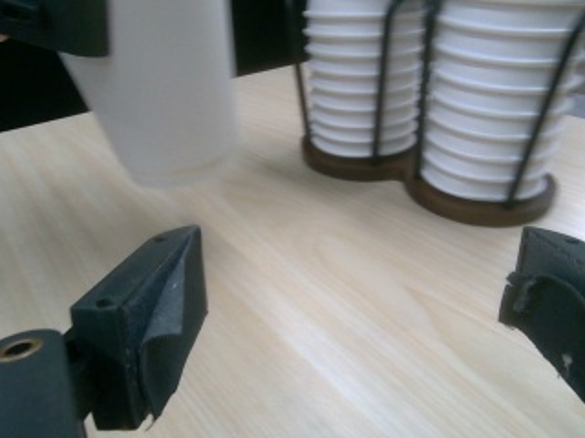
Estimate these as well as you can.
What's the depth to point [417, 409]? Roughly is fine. It's about 6 in away.
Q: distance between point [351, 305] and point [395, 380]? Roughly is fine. Straight line: 2 in.
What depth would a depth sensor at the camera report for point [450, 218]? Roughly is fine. It's roughly 10 in from the lens.
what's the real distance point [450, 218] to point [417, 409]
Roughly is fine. I'd say 5 in.
